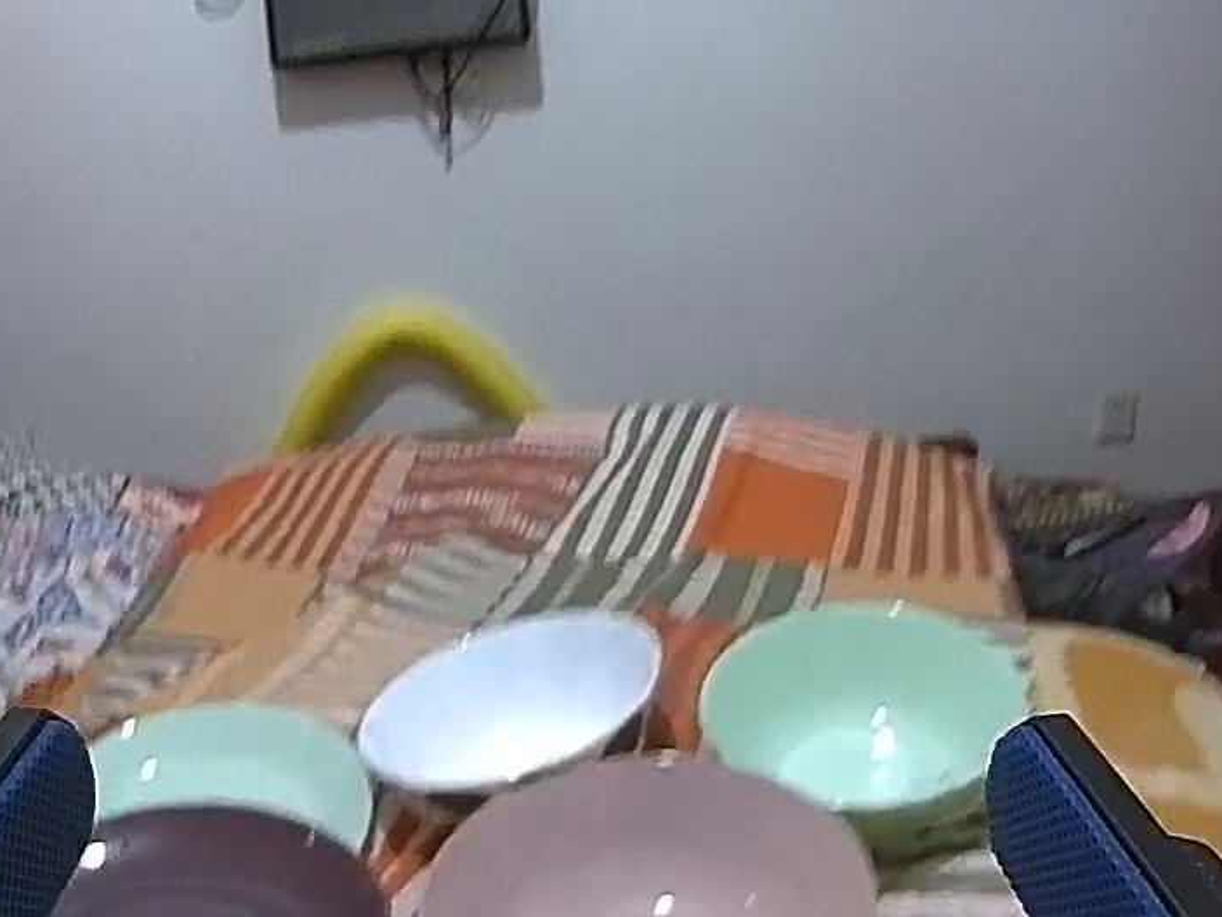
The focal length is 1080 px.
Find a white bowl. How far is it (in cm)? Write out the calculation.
Location: (521, 700)
Edge pixels: (364, 757), (658, 647)
Apparent size = √((658 - 364)² + (757 - 647)²) = 314 px
Actual size ≈ 14.3 cm
Distance = focal length × actual size / apparent size = 1080 × 14.3 / 314 = 49.2 cm
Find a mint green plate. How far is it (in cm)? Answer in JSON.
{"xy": [202, 754], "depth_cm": 53.2}
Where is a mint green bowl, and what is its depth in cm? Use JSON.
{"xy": [877, 707], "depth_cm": 47.9}
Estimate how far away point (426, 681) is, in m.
0.522
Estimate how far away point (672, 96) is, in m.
1.576
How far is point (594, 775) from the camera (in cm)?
40.4
